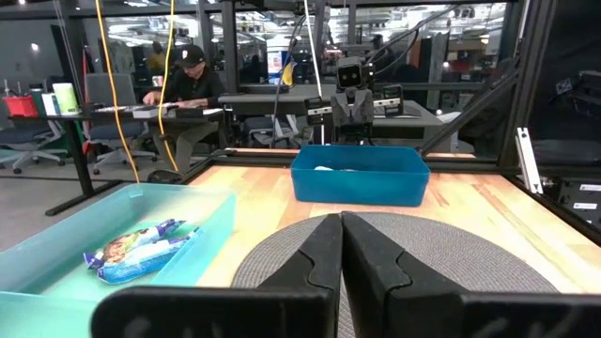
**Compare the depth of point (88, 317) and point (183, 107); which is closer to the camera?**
Point (88, 317)

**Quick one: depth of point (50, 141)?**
382.5 centimetres

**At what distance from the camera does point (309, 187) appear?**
57.4 centimetres

